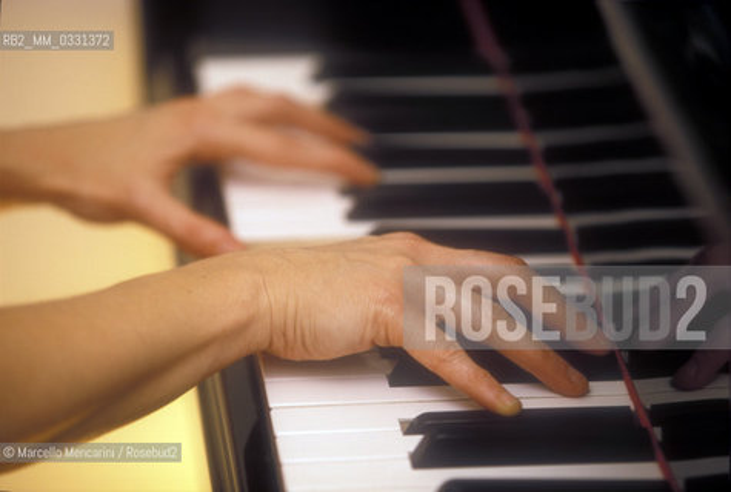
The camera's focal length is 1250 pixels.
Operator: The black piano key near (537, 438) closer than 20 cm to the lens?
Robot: Nope.
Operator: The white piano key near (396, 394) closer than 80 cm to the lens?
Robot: Yep.
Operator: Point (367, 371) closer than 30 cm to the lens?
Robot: Nope.
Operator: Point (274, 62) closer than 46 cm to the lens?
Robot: Nope.
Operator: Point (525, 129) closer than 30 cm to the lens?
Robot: Nope.
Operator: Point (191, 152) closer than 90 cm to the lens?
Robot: Yep.
